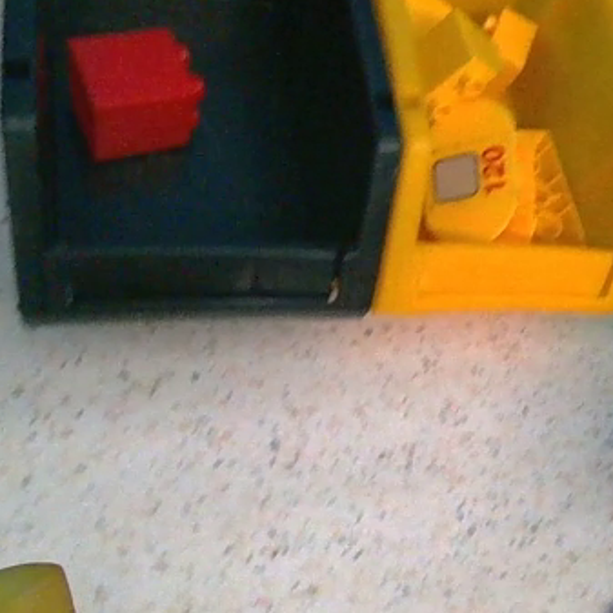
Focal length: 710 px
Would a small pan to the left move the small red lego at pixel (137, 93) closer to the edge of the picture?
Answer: no
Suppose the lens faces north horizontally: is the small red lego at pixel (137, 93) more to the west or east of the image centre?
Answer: west
